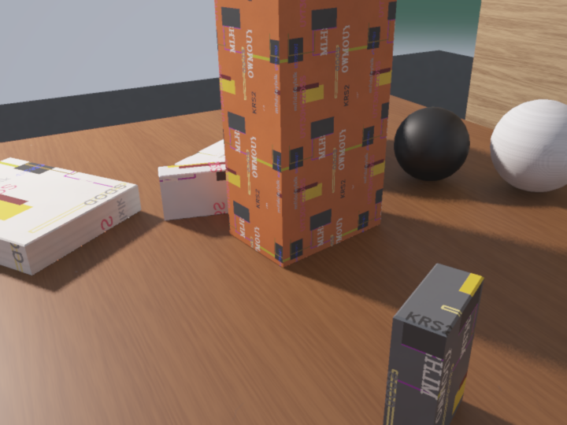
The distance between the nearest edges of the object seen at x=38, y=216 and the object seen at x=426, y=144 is 19 centimetres.
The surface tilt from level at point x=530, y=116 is 37°.
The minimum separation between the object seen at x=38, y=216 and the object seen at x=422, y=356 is 22 centimetres.
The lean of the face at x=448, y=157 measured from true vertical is 0°.
